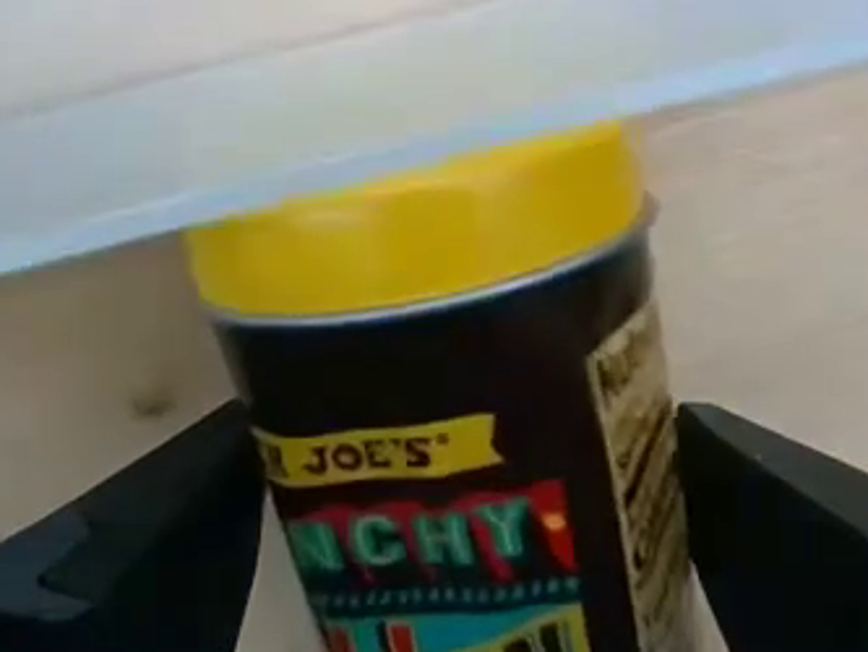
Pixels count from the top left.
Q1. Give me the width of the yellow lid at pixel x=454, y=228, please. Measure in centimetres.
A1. Looks like 1.1 cm.

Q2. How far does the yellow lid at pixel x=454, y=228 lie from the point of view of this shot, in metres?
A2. Roughly 0.074 m from the viewpoint.

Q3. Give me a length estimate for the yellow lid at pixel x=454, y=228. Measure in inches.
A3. Roughly 1.8 in at its longest.

